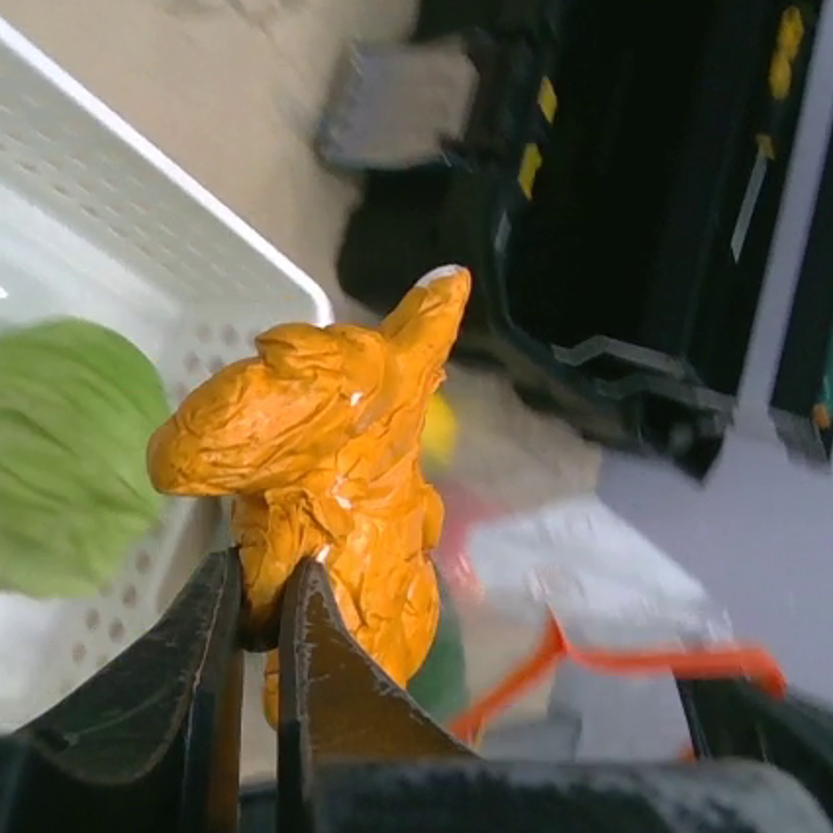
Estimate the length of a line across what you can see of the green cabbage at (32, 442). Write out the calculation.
Real size ≈ 8.3 cm
Endpoints: (23, 592), (41, 322)
Apparent size = sqrt((41 - 23)^2 + (592 - 322)^2) = 271 px
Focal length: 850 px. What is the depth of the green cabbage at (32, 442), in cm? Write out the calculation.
Depth = focal length * real size / apparent size = 850 * 8.3 / 271 = 26.0 cm
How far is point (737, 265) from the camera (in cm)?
54.8
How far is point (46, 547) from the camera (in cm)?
25.5
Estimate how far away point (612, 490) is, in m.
0.843
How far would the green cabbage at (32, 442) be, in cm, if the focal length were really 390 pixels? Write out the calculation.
Depth = focal length * real size / apparent size = 390 * 8.3 / 271 = 11.9 cm
